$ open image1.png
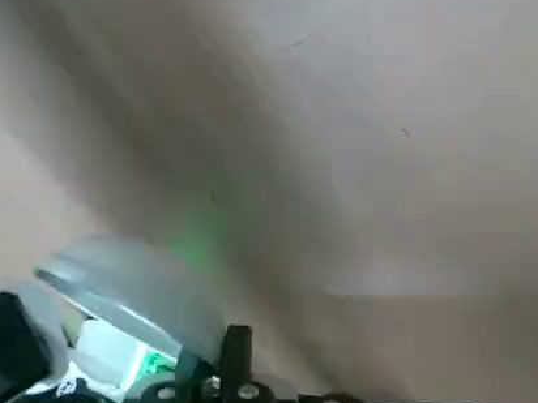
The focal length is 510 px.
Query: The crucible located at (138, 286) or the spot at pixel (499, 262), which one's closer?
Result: The crucible located at (138, 286)
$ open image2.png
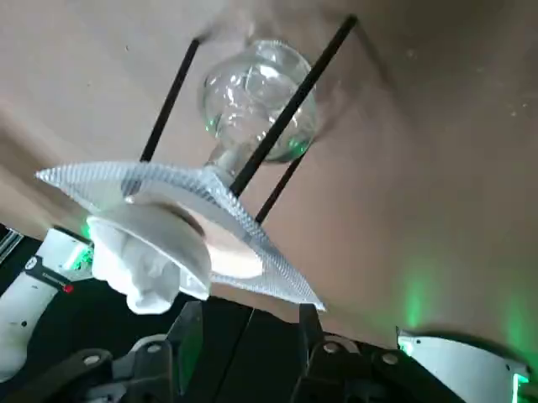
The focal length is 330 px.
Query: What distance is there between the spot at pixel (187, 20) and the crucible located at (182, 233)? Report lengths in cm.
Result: 15.1 cm
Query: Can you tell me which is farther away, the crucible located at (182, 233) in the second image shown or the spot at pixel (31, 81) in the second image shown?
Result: The spot at pixel (31, 81) in the second image shown
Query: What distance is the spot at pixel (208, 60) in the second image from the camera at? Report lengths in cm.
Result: 23.5 cm
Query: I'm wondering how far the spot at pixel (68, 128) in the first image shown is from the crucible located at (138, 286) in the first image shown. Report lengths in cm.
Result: 37.1 cm
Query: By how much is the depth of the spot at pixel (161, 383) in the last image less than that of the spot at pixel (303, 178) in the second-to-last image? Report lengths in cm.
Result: 35.6 cm
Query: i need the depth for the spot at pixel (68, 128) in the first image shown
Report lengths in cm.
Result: 46.5 cm
